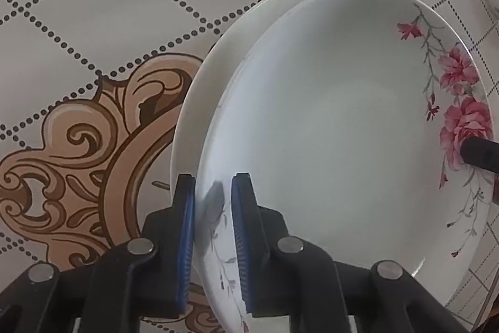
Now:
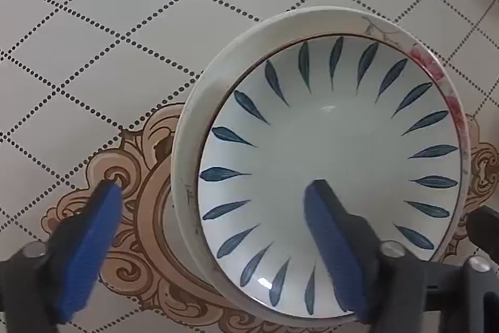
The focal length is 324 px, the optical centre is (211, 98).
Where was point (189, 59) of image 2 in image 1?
[201, 3]
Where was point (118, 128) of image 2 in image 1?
[95, 74]
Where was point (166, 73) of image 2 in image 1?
[171, 13]
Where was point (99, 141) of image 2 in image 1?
[67, 87]
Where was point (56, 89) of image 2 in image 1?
[18, 8]
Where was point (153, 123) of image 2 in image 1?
[143, 74]
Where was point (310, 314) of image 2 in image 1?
hidden
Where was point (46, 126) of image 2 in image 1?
out of view
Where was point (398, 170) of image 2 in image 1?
[400, 173]
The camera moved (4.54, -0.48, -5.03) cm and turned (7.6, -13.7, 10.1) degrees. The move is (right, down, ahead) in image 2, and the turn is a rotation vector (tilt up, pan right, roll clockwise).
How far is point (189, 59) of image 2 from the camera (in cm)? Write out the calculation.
Match in image 1: (201, 3)
Lens distortion: small
With the camera's turn undone = (201, 3) rotated by (-7.6, 13.7, -10.1) degrees = (266, 43)
Disparity in x = 266 - 189 = 77 px
Pixels from centre = 266 - 211 = 55 px
Depth = (focal length * move right - pixels from centre * move ahead) / disparity = (324 * 4.54 - 55 * (-5.03)) / 77 = (1470.96 - (-276.65)) / 77 = 1747.61 / 77 = 22.7 cm
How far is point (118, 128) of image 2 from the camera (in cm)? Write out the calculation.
Match in image 1: (95, 74)
Lens distortion: too large to triangulate
Depth ~ 22.3 cm
